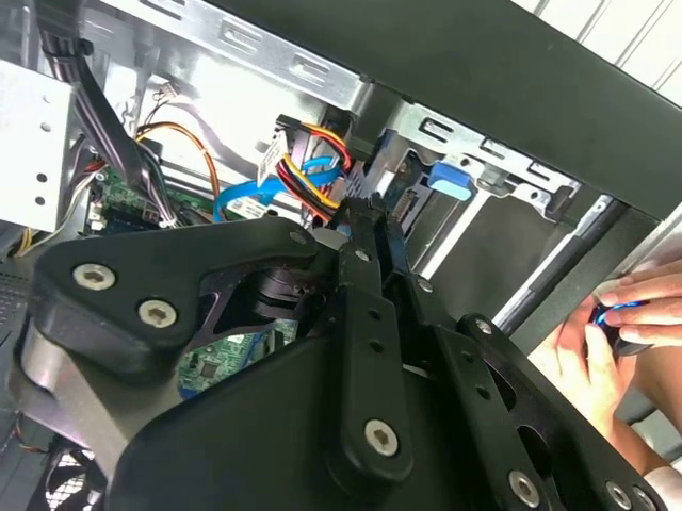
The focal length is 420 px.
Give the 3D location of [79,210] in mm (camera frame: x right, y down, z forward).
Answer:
(-198, -33, 319)

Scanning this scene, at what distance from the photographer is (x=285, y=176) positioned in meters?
0.17

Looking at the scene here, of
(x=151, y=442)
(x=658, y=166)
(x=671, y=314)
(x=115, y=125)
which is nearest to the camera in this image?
(x=151, y=442)

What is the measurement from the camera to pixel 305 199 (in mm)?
165

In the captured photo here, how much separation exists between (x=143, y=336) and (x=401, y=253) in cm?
9.4

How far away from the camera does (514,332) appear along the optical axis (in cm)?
19.8

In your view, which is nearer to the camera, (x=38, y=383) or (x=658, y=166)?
(x=38, y=383)

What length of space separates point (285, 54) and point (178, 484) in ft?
0.38

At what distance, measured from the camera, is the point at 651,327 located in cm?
37.5

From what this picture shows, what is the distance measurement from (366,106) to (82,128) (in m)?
0.12

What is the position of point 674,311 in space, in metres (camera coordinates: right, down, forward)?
(0.287, 0.050, 0.358)

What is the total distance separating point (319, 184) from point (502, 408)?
164 millimetres

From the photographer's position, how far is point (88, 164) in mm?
272

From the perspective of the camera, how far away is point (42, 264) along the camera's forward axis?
2.58 inches

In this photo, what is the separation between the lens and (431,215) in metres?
0.18

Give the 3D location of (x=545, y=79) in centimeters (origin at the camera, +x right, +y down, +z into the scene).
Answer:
(6.6, -5.5, 13.3)

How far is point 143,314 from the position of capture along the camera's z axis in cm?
6.7

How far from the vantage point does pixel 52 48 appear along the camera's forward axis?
14.7cm

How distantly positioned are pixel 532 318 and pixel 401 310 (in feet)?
0.34

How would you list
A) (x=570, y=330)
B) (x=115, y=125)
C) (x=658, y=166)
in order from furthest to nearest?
(x=570, y=330) > (x=115, y=125) > (x=658, y=166)

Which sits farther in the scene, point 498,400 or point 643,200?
point 643,200

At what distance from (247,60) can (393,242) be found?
0.07 m

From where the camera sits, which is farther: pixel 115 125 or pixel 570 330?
pixel 570 330
